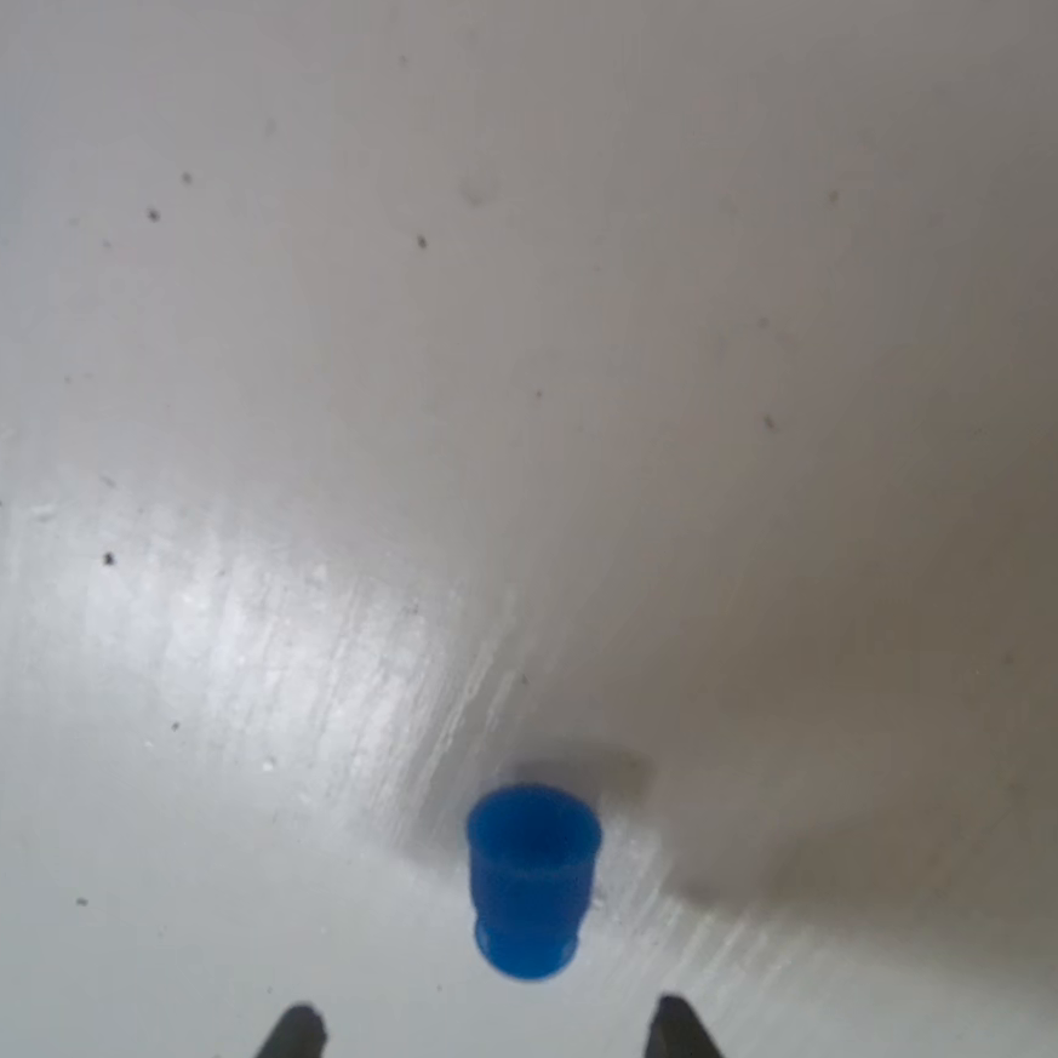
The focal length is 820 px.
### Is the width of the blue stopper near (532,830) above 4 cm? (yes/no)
No

